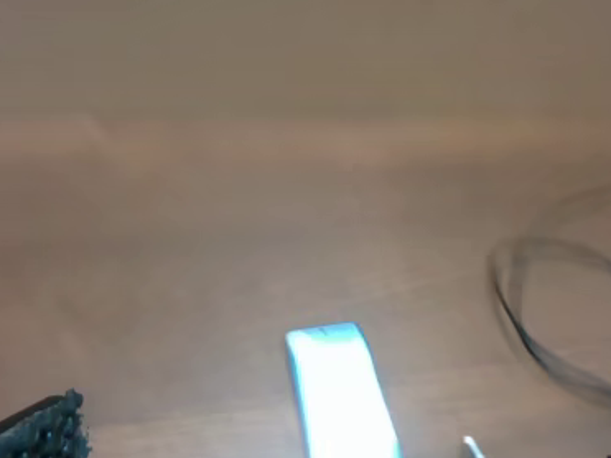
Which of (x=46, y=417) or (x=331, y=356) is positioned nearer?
(x=46, y=417)

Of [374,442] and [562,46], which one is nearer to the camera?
[374,442]

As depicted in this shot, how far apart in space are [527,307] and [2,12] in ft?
2.043

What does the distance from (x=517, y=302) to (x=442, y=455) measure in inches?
7.91

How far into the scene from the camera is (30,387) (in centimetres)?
46.4

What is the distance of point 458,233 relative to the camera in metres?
0.632

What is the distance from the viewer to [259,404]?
0.480 meters

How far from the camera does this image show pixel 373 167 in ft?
2.224

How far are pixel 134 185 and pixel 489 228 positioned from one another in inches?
16.53

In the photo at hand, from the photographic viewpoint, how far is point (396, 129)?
2.388 feet

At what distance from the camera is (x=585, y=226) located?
2.198 ft

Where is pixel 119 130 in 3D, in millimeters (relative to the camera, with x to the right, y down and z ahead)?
(-220, -116, 653)

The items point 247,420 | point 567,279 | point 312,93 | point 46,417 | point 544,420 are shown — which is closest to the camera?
point 46,417

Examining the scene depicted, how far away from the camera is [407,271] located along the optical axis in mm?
590

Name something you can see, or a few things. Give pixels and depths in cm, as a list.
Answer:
- phone (341, 422): 47.5 cm

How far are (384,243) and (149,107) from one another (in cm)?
32.7

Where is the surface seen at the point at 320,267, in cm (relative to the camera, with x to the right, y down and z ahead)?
(1.7, 4.2, 57.6)

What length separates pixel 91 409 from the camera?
46.0 centimetres
